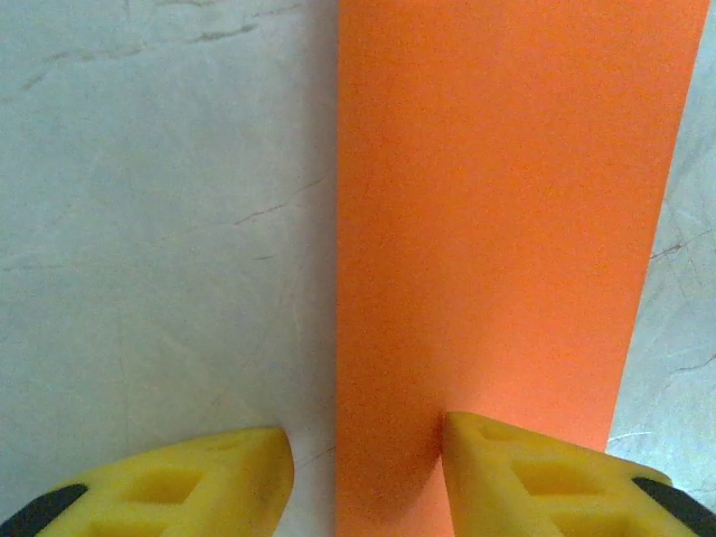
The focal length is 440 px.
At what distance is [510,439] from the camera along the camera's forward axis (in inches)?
3.00

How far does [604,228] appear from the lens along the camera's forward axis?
0.090m

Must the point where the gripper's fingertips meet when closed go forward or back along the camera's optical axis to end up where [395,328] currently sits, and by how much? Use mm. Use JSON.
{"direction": "back", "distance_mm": 17}

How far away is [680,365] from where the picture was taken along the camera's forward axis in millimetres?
126

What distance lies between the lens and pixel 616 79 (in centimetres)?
7.8

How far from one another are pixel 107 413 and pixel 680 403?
153 millimetres

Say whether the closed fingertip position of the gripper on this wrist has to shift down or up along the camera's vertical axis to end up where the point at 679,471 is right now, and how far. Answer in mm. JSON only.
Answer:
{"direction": "down", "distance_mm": 32}

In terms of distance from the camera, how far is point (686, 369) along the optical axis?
5.01 inches

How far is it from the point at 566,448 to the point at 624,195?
5.2 cm

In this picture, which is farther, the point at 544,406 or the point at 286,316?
the point at 544,406

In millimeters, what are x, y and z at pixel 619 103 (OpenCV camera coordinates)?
(49, -31, 80)

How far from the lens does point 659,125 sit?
8.6cm

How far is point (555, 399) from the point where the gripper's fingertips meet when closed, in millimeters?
47

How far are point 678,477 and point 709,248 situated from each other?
0.275 ft

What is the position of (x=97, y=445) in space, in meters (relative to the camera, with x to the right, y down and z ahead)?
(-0.040, 0.027, 0.068)

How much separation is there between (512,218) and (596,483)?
4.4cm

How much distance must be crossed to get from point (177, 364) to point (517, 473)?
5.7 centimetres

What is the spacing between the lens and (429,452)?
3.50 inches

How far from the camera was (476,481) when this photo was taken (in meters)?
0.069

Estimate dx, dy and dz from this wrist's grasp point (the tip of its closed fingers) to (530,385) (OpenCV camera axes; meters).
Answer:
(0.038, -0.010, 0.002)

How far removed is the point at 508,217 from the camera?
78mm

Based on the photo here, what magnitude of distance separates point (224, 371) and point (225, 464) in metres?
0.014

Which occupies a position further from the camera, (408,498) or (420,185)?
(408,498)

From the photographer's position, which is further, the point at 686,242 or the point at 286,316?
the point at 686,242

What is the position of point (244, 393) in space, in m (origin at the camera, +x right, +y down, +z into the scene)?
(-0.018, 0.021, 0.075)
